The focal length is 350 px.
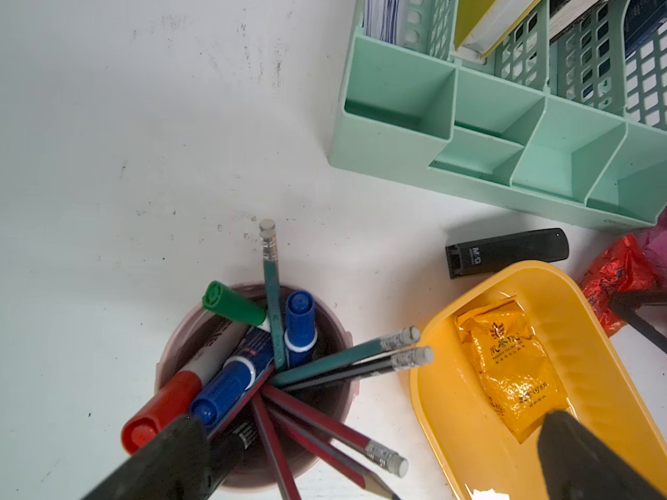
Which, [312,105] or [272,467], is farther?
[312,105]

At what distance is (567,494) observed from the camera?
80 mm

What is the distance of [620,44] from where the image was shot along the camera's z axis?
0.289 meters

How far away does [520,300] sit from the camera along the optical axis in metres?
0.319

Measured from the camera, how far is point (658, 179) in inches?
12.54

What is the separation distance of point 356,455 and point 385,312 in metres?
0.105

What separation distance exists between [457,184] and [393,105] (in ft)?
0.304

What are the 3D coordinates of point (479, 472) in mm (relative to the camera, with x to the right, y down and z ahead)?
(127, 177, 300)

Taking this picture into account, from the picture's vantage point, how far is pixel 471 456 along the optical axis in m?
0.302

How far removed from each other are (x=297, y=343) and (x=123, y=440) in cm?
8.3

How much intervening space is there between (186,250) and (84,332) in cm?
8.7

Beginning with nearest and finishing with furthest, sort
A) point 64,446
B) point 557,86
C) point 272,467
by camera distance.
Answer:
point 272,467
point 64,446
point 557,86

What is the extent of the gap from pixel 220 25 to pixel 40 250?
0.235m

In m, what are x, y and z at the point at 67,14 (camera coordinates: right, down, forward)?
(-0.228, -0.194, 0.329)

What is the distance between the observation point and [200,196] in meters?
0.315

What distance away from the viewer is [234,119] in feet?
1.081

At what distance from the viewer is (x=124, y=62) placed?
0.327 m

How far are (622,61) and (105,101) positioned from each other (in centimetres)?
45.8

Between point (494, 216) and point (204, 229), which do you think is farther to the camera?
point (494, 216)

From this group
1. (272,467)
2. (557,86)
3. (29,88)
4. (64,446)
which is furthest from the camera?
(557,86)

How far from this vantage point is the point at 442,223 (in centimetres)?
33.6

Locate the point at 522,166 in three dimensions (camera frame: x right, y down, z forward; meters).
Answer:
(0.188, -0.077, 0.327)

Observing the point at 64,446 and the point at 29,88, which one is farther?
the point at 29,88
